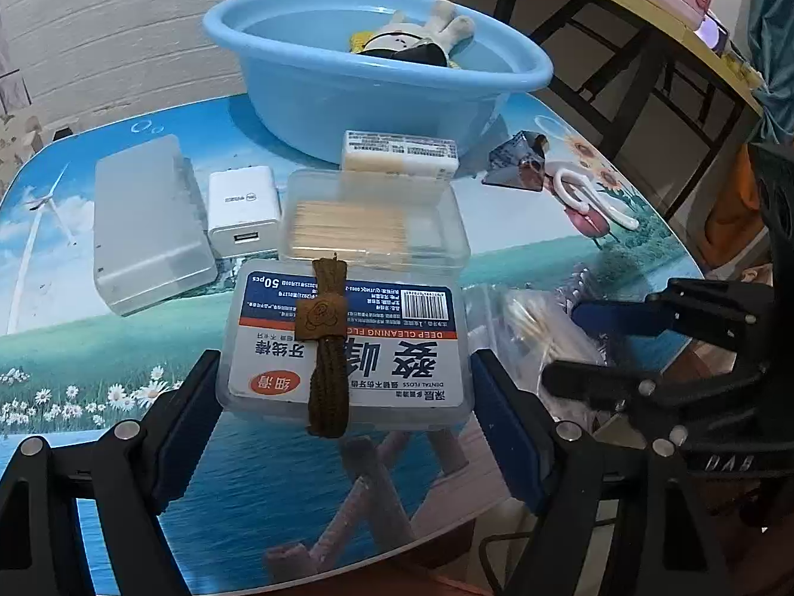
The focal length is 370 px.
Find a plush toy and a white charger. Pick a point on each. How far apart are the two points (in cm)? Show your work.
Plush toy: pixel (420, 47), depth: about 20.2 cm
White charger: pixel (241, 198), depth: about 18.5 cm
Difference in the image plane: about 14.4 cm
Depth difference = 20.2 - 18.5 = 1.7 cm
Distance = sqrt(difference in the image plane^2 + depth difference^2) = sqrt(14.4^2 + 1.7^2) = 14.5 cm
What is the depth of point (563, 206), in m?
0.250
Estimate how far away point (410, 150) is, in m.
0.189
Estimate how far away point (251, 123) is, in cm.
28.1
